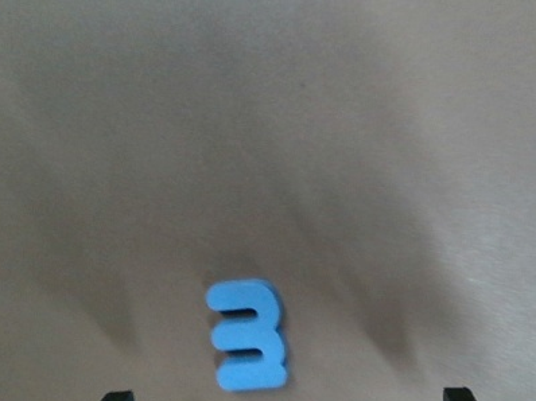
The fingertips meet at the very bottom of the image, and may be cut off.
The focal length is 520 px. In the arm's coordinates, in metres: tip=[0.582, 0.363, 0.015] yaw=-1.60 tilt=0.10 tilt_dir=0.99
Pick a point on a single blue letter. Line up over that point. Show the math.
Single blue letter: at (249, 334)
Spot straight below the gripper: (298, 373)
Error right in the image ≈ -0.015 m
Error up in the image ≈ 0.017 m
Image right, in the arm's axes = (cos(yaw), sin(yaw)) = (cos(-1.60), sin(-1.60)) = (-0.029, -1.000)
Image up, in the arm's axes = (-sin(yaw), cos(yaw)) = (1.000, -0.029)
Move = error right · image right + error up · image up = -0.015 · (-0.029, -1.000) + 0.017 · (1.000, -0.029) = (0.017, 0.015) m
Target = tip + move = (0.582, 0.363) + (0.017, 0.015) = (0.599, 0.378) m
Length of the move = √(0.017² + 0.015²) = 0.023 m
Lined up before moving (within 0.02 m)? 0.023 ≥ 0.02, so no
